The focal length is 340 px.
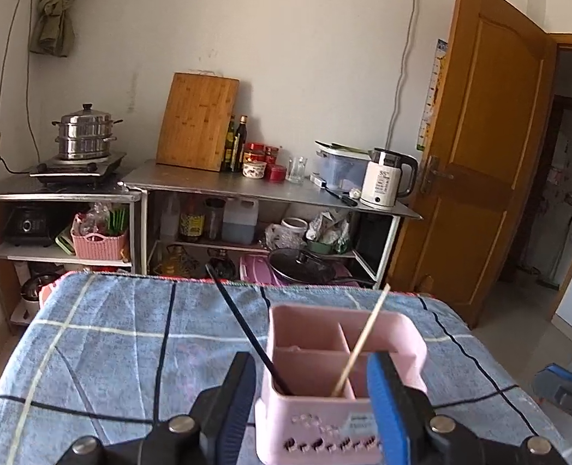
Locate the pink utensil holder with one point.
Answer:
[348,392]

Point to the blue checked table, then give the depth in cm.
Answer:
[107, 368], 35.6 cm

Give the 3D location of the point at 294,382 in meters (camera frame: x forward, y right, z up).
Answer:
(0.289, 0.007, -0.139)

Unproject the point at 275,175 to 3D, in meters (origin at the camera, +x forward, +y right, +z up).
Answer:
(1.535, -0.048, 0.263)

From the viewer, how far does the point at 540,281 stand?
118.11 inches

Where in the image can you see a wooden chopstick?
[361, 339]

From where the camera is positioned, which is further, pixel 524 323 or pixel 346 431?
pixel 524 323

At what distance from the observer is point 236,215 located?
1.556 metres

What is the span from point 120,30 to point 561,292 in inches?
142.57

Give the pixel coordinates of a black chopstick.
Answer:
[249, 336]

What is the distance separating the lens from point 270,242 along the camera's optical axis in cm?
160.2

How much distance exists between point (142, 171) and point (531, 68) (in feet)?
6.567

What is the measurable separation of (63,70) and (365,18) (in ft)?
4.982

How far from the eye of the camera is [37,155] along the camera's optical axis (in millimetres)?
1327

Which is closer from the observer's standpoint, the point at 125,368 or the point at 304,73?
the point at 125,368

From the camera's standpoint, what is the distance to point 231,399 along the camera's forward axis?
0.281 feet

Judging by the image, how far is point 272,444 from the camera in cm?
27.4

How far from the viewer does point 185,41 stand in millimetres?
1351

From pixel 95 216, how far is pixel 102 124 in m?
0.370

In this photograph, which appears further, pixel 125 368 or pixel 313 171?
pixel 313 171

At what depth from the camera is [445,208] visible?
151.0 cm
